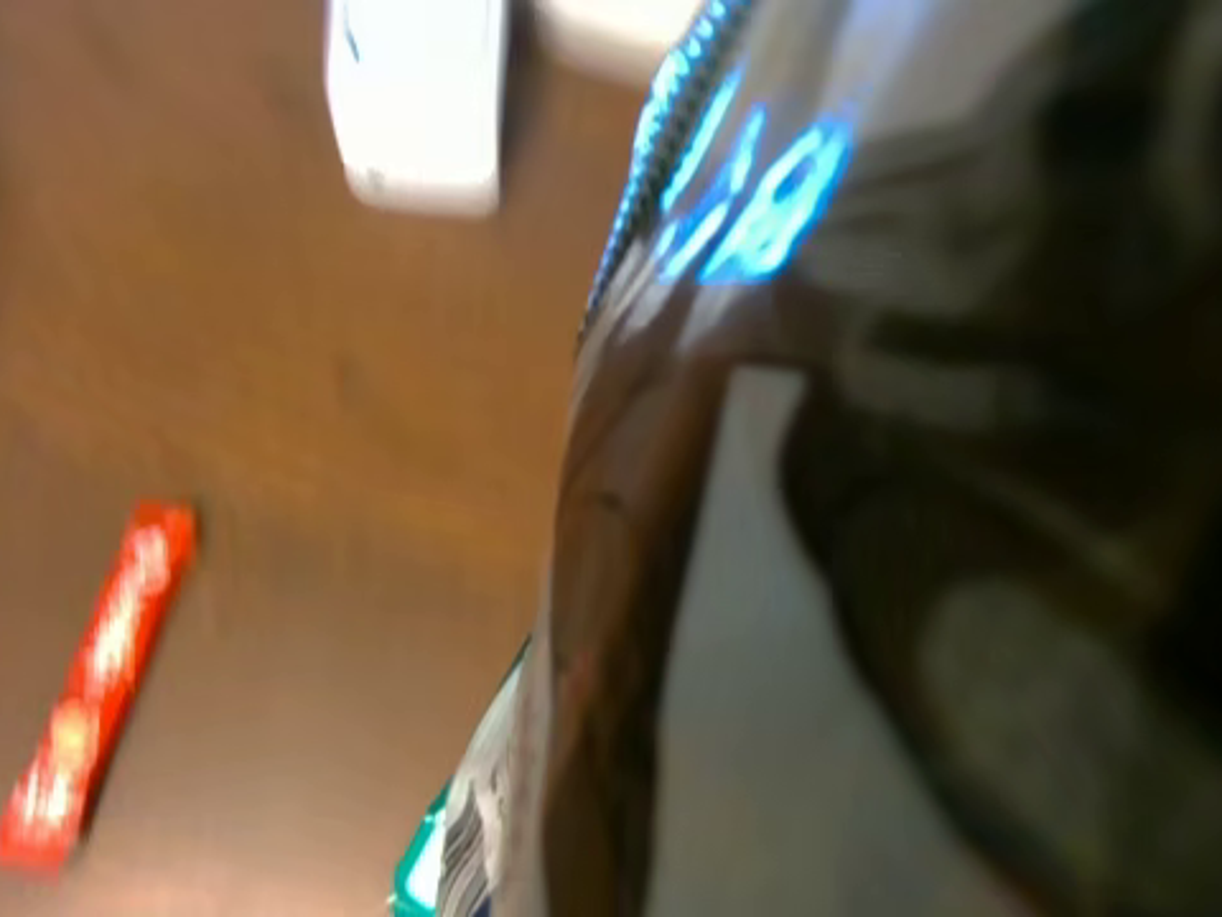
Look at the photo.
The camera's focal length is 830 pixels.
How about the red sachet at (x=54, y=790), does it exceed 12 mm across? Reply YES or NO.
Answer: YES.
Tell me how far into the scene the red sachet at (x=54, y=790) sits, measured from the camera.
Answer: 14.8 in, roughly.
